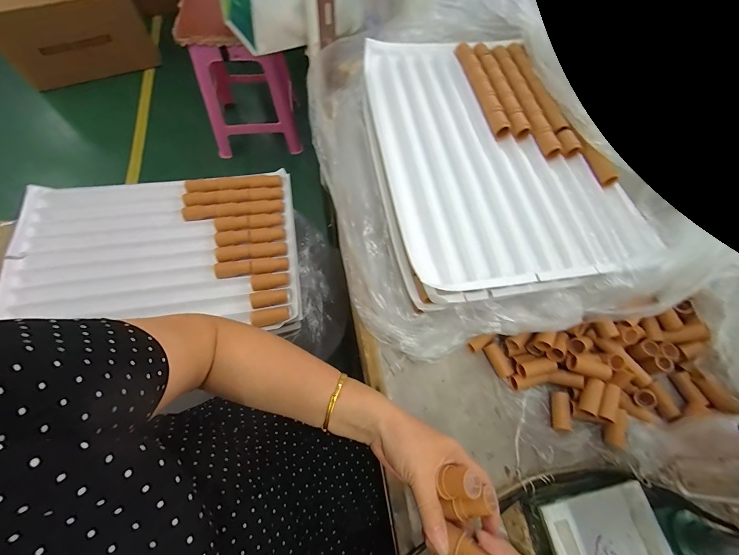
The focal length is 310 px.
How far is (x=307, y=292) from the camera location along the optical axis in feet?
2.24

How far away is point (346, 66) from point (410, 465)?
0.63 m

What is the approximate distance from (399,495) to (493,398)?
0.17 m

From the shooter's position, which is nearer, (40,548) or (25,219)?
(40,548)

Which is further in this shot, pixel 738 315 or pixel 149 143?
pixel 149 143

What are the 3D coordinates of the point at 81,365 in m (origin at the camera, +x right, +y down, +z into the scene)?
(-0.159, 0.048, 0.173)

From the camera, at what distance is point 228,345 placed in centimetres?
31.5

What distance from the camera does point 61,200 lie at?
0.57 metres

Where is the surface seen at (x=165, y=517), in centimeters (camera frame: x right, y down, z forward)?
(-10.6, 12.5, 16.3)

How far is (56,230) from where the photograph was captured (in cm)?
54.1

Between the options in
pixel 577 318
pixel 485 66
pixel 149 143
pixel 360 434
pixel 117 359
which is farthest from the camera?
pixel 149 143

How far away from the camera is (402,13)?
1.762 ft

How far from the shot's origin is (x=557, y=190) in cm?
43.2

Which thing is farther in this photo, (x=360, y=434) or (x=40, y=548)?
(x=360, y=434)

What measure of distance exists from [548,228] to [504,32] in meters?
0.37

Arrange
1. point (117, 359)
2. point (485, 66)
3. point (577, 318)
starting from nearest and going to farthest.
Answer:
point (117, 359)
point (577, 318)
point (485, 66)

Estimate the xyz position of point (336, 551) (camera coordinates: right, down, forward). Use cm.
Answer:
(-4.4, 36.6, 42.0)

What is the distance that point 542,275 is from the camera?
361 millimetres

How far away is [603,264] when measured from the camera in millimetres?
377

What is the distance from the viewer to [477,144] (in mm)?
466

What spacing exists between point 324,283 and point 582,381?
0.53 metres

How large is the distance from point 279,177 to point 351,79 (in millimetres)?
229

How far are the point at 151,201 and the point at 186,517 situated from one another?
0.56 meters
